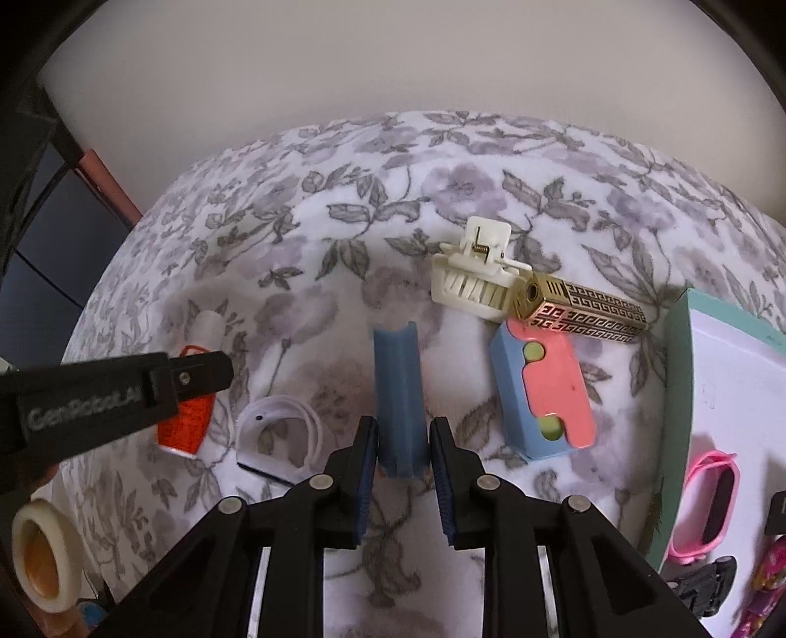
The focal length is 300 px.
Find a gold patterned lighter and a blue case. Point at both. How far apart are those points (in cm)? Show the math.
Gold patterned lighter: pixel (590, 313), depth ≈ 11.6 cm
Blue case: pixel (399, 383), depth ≈ 11.1 cm
Gap across the image ≈ 9.1 cm
Depth gap = 11.6 - 11.1 = 0.5 cm
Straight-line distance = √(gap across the image² + depth gap²) = √(9.1² + 0.5²) = 9.1 cm
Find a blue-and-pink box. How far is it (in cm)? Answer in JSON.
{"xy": [550, 393], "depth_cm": 12.1}
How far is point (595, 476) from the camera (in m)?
0.115
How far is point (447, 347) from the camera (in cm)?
16.3
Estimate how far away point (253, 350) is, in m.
0.195
